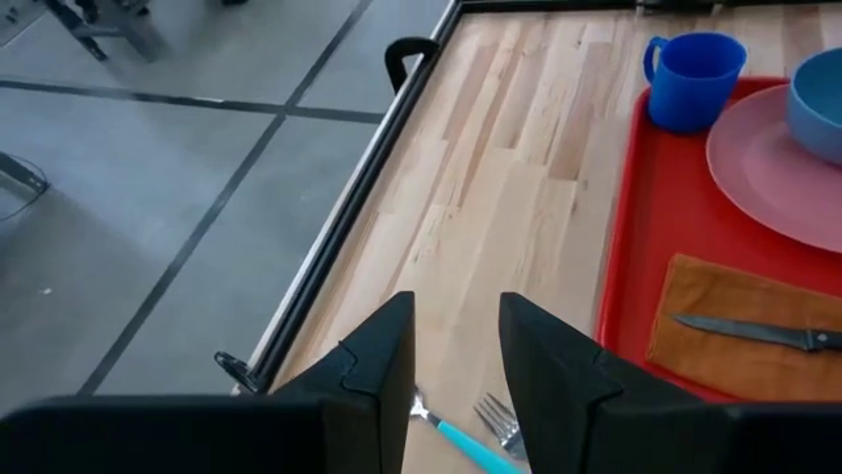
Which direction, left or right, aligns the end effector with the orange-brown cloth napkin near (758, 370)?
right
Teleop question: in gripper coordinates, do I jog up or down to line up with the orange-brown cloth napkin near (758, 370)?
down
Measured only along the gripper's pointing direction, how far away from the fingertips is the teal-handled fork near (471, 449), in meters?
~0.208 m
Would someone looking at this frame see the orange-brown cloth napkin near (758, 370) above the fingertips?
no
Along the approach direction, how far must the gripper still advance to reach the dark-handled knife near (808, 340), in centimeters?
~22.4 cm
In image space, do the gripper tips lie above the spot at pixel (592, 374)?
yes
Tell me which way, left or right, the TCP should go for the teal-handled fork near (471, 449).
right
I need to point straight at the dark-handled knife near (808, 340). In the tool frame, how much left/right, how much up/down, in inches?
right: 12.9 in / down: 6.1 in
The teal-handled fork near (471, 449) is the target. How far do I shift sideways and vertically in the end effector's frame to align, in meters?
right: 0.034 m / down: 0.262 m
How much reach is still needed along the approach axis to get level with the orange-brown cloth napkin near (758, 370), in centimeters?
~21.7 cm
